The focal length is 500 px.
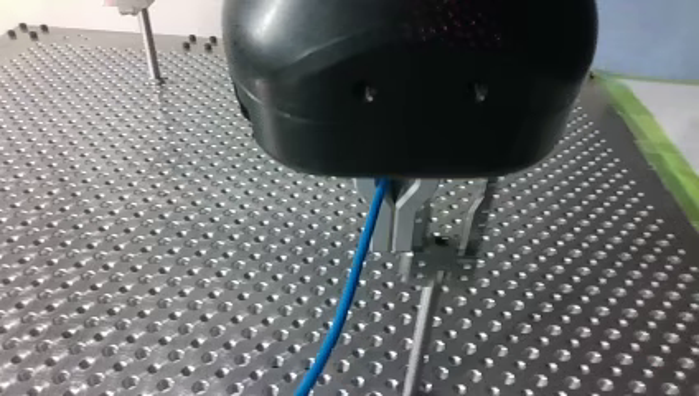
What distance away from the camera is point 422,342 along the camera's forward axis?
0.254 m

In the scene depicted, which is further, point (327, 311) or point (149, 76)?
point (149, 76)

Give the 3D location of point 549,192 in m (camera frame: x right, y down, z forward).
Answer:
(0.181, -0.020, 0.468)

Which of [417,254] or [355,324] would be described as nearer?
[417,254]

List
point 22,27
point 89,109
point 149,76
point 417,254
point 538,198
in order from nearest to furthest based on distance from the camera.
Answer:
1. point 417,254
2. point 538,198
3. point 89,109
4. point 149,76
5. point 22,27

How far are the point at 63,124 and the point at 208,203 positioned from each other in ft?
0.690

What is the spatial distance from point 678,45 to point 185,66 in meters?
0.730

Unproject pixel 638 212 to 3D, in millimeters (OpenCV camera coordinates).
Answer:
(255, -1, 452)

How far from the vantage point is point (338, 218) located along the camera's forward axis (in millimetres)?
418

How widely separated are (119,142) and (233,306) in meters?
0.250

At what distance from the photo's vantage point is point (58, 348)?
30.3cm

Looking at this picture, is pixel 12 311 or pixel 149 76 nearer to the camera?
pixel 12 311

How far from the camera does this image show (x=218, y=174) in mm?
459

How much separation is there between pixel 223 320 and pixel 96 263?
11.0 centimetres

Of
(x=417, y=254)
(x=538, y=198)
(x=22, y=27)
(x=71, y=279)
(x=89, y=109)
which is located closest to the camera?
(x=417, y=254)

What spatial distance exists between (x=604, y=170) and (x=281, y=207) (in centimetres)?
32.4

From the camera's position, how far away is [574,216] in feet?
1.441

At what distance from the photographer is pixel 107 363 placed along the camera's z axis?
0.297 metres

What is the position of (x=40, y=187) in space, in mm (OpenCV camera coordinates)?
(-267, -22, 426)

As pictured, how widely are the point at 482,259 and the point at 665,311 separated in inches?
5.13

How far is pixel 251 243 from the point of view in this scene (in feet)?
1.269

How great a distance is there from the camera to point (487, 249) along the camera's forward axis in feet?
1.304

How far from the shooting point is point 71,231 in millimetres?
385
